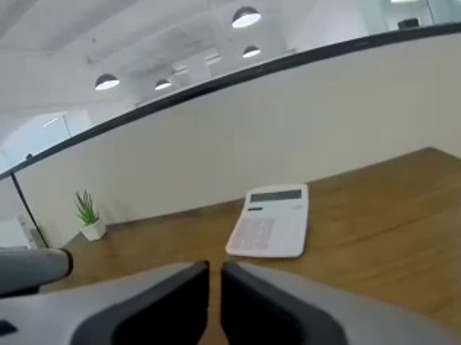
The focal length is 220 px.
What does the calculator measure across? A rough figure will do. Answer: 5 in
